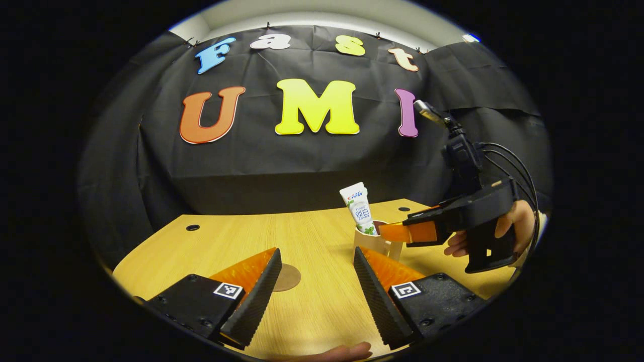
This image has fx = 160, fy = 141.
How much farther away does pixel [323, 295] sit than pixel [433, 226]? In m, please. 0.042
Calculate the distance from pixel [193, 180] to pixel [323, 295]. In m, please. 0.606
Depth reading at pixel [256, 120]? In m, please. 0.535
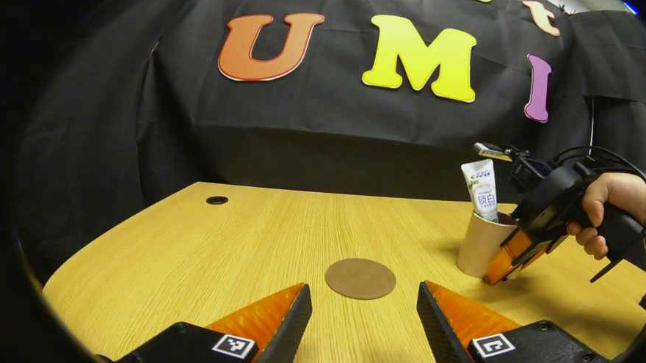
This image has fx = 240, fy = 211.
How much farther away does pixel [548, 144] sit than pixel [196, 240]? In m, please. 0.228
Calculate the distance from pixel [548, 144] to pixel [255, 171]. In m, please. 0.993
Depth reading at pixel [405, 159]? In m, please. 0.608
